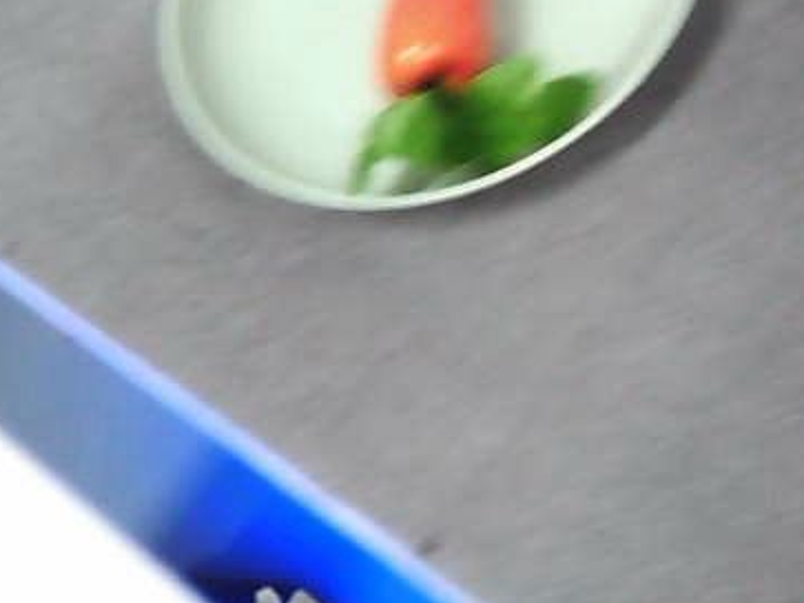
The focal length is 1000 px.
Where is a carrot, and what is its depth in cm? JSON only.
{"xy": [437, 21], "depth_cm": 33.8}
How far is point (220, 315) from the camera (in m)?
0.375
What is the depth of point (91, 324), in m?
0.390
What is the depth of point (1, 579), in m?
0.364
